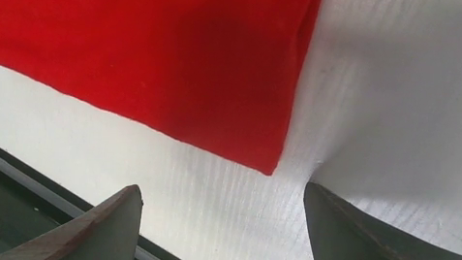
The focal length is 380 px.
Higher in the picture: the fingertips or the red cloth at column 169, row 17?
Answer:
the red cloth at column 169, row 17
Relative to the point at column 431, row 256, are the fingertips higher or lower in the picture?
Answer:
higher
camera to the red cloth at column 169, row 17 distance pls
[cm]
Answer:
13.9cm
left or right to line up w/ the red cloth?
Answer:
left
